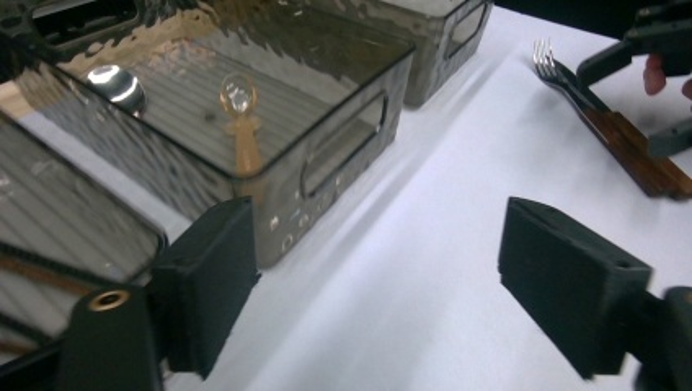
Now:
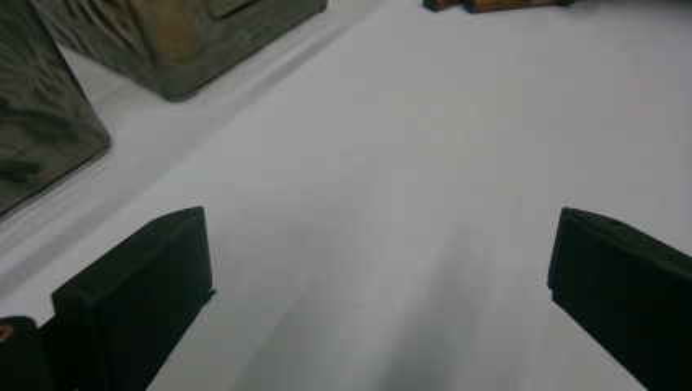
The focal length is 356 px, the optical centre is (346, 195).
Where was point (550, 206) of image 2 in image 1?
out of view
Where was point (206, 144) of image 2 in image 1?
[298, 323]
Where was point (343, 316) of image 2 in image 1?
out of view
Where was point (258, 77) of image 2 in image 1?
[337, 233]
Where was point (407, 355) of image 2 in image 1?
out of view
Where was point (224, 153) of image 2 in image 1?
[316, 336]
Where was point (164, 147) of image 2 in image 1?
[258, 328]
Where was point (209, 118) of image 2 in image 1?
[297, 289]
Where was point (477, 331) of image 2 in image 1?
out of view
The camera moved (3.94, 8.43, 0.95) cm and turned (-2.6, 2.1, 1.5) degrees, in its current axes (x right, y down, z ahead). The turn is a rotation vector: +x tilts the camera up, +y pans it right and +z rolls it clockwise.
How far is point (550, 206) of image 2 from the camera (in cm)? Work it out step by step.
Same point in image 1: out of view, so can't triangulate
Estimated depth ≈ 16.8 cm
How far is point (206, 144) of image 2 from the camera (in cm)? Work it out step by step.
Same point in image 1: (298, 323)
Lens distortion: small
Corrected for the turn = (298, 323) rotated by (2.6, -2.1, -1.5) degrees = (289, 307)
Disparity in y = 307 - 144 = 163 px
Pixels from centre = 307 - 195 = 112 px
Depth = (focal length × move down - pixels from centre × move ahead) / disparity = (356 × 8.43 - 112 × 0.95) / 163 = (3001.08 - 106.4) / 163 = 2894.68 / 163 = 17.8 cm
